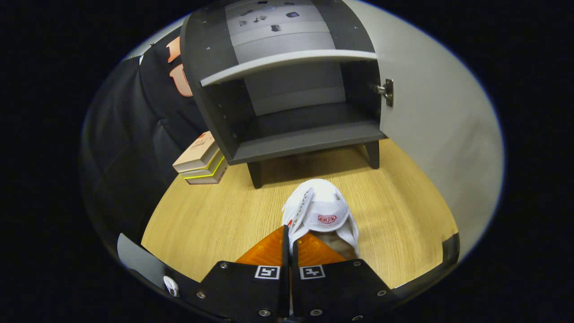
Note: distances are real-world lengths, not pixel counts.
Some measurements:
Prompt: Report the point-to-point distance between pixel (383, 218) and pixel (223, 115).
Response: The actual distance between pixel (383, 218) and pixel (223, 115) is close to 0.40 m.

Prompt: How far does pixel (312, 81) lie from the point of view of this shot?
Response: The z-distance from the camera to pixel (312, 81) is 0.40 m.

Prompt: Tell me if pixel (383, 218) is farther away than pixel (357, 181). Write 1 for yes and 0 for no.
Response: 0

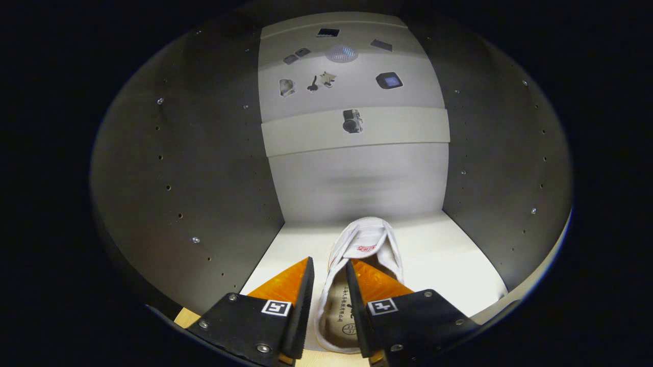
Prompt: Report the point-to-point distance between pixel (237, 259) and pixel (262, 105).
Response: The actual distance between pixel (237, 259) and pixel (262, 105) is close to 0.31 m.

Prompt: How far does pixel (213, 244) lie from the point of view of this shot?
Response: The z-distance from the camera to pixel (213, 244) is 0.15 m.

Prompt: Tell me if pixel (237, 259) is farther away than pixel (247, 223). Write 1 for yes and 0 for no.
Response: 0

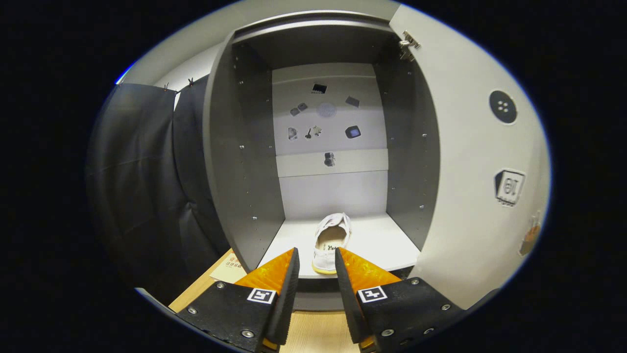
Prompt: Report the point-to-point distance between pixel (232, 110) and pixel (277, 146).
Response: The actual distance between pixel (232, 110) and pixel (277, 146) is close to 0.26 m.

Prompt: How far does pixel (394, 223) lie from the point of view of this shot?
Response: The z-distance from the camera to pixel (394, 223) is 0.42 m.

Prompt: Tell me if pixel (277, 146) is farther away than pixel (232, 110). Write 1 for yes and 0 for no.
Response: 1

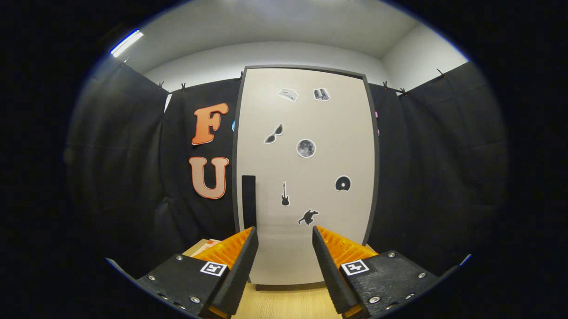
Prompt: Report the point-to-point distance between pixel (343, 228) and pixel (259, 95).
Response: The actual distance between pixel (343, 228) and pixel (259, 95) is close to 0.45 m.

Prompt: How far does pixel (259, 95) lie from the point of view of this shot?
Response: The z-distance from the camera to pixel (259, 95) is 0.36 m.

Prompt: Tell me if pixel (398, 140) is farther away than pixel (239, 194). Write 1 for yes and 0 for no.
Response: 1

